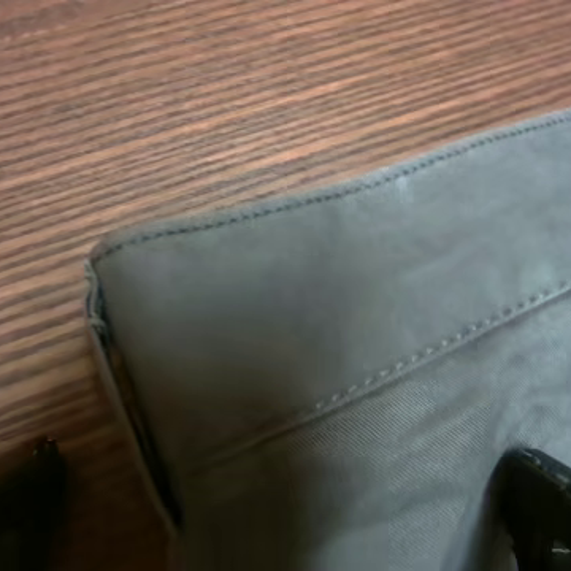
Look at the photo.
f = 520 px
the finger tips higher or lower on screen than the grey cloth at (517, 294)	lower
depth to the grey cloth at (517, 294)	10.5 cm
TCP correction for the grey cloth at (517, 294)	right: 4.8 cm; up: 2.5 cm
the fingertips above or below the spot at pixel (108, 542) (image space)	above
